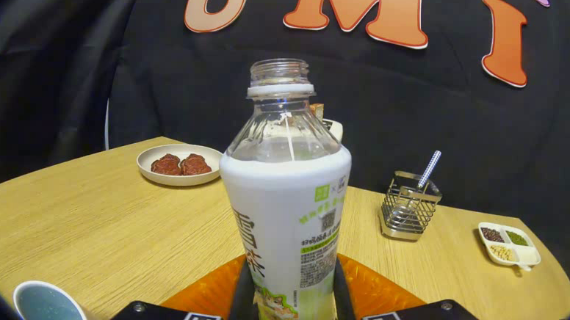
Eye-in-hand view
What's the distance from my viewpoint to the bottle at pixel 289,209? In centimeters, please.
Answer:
approx. 8.4 cm
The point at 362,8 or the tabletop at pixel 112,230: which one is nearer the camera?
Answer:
the tabletop at pixel 112,230
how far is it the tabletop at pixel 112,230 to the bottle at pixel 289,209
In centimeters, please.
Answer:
approx. 24.4 cm
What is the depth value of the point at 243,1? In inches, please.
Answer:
approx. 18.1 in
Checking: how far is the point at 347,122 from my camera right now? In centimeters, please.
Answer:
approx. 45.9 cm
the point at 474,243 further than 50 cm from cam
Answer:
no
